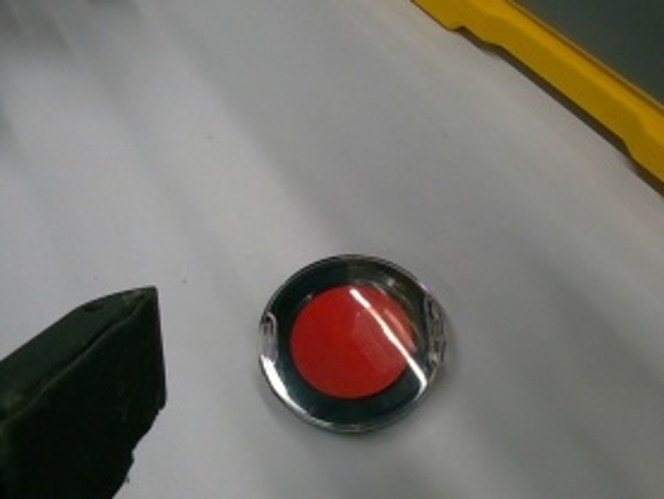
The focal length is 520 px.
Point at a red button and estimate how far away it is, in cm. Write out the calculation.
Pixel: (351, 339)
Edge pixels: (291, 341), (413, 341)
Span in the image = 413 - 291 = 122 px
Physical span ~ 4.1 cm
Depth = focal length * physical span / span in the image = 520 * 4.1 / 122 = 17.5 cm
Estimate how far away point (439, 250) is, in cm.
19.8
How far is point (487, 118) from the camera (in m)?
0.233
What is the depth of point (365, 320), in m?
0.177
